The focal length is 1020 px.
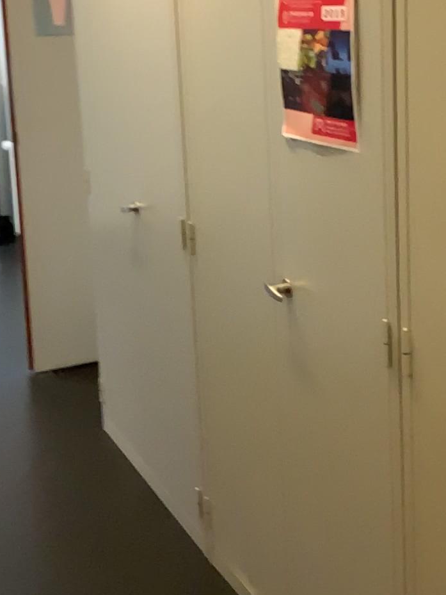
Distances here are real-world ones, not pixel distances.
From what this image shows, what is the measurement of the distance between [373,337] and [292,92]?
1.77ft

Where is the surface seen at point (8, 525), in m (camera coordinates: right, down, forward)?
(-0.67, 0.70, 3.27)

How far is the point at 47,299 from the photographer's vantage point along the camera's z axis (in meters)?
4.56

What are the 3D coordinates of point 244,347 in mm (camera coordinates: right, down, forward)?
(52, 123, 2585)

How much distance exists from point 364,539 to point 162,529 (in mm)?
1171

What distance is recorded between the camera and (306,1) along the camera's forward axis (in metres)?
2.00

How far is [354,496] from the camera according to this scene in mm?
2151

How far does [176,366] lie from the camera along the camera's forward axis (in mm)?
3062

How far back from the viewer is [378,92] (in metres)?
1.83

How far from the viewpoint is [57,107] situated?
443 cm

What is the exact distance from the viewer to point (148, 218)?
10.1 ft

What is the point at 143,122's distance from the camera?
2.98m

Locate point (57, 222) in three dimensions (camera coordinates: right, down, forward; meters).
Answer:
(-0.73, -0.33, 4.46)

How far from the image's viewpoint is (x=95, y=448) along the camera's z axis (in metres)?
3.82
